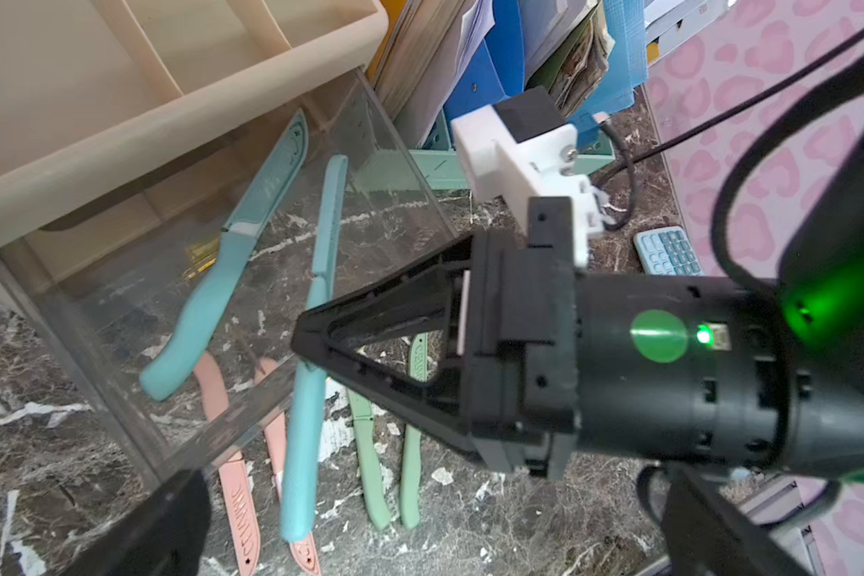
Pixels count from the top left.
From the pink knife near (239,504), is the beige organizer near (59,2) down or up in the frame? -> Up
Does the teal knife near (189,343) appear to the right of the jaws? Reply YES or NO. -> NO
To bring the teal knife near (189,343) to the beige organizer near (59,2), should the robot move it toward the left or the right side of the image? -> Left
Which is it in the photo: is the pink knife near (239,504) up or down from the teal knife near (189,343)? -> Down
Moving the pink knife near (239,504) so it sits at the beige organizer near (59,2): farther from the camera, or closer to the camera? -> Closer
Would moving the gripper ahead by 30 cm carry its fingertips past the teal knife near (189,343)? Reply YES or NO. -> YES
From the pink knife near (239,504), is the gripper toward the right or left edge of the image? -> Right
